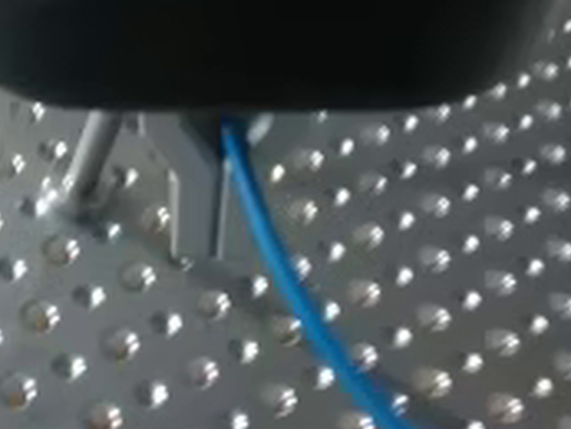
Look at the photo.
Query: Camera distance of the spot at pixel x=381, y=331?
[A] 27 centimetres
[B] 49 centimetres
[C] 88 centimetres
Result: [A]
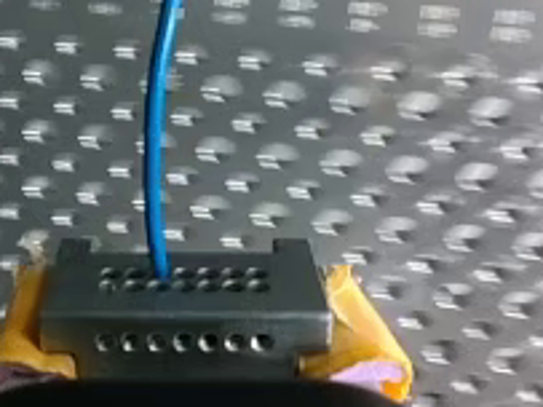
Query: Camera distance of the spot at pixel x=421, y=194?
[A] 26 centimetres
[B] 52 centimetres
Result: [A]
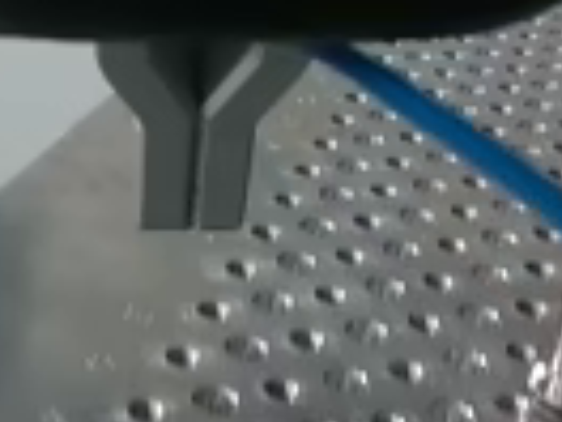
Query: Camera distance of the spot at pixel x=351, y=121?
[A] 89 centimetres
[B] 138 centimetres
[C] 38 centimetres
[D] 58 centimetres
Result: [C]
